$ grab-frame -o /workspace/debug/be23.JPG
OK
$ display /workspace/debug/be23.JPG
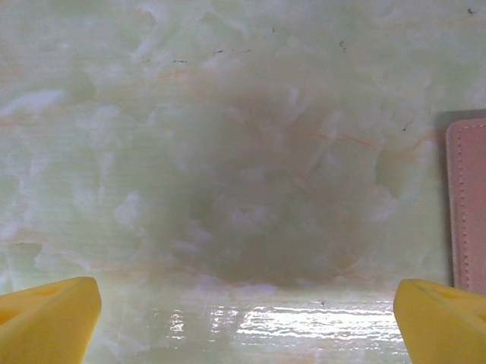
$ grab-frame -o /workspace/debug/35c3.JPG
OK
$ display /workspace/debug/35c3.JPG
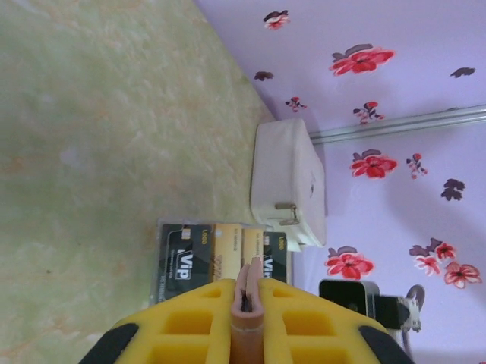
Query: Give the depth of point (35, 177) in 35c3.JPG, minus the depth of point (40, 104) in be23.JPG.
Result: 8.9 centimetres
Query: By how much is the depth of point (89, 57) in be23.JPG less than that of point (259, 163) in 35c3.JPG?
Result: 45.7 centimetres
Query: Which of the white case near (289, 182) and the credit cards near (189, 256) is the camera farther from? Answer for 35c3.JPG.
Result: The white case
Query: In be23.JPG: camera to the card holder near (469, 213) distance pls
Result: 12.2 centimetres
